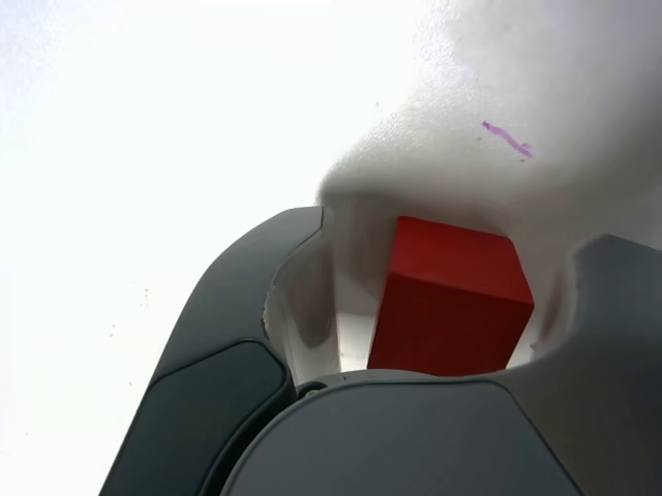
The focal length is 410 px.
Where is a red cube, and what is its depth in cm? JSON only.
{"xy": [456, 309], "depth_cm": 11.5}
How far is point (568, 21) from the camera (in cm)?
10.7
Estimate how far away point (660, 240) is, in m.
0.13
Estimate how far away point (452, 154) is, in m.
0.13
